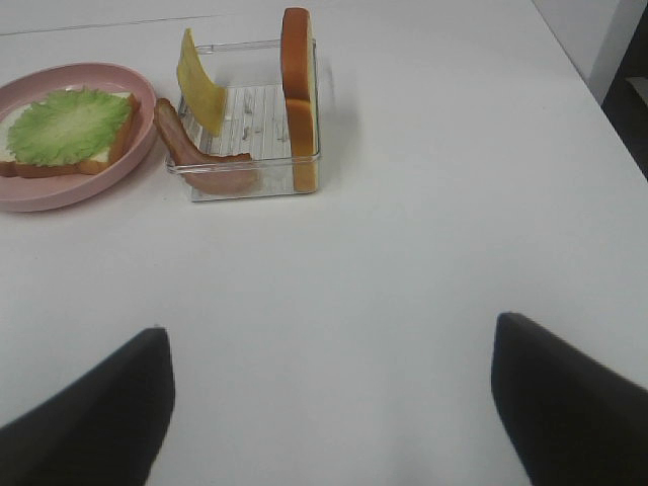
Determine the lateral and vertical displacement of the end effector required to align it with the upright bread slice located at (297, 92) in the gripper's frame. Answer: left 0.014 meters, up 0.028 meters
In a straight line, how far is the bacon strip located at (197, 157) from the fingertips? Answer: 0.339 meters
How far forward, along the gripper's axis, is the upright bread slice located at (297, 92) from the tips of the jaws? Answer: 0.296 meters
